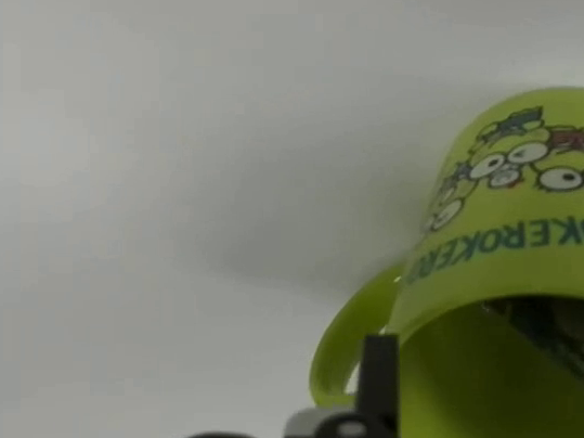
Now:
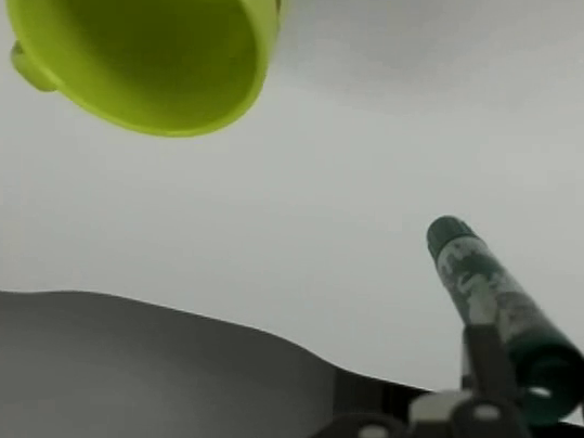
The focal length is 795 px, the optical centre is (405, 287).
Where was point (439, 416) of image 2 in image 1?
on the gripper
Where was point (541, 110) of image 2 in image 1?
out of view
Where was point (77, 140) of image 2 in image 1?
out of view
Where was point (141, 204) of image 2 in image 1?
out of view
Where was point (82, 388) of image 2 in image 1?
out of view
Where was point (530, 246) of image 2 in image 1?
out of view
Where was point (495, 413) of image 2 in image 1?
on the gripper
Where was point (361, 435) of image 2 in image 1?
on the gripper
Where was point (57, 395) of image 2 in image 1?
out of view
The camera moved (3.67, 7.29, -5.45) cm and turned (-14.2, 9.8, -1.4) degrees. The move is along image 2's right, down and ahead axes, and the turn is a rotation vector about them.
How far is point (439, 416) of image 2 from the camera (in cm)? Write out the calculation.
Match in image 1: it moves with the camera, so can't triangulate
Depth ≈ 13.6 cm
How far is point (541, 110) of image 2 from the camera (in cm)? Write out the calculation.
Match in image 1: out of view, so can't triangulate
Depth ≈ 39.3 cm
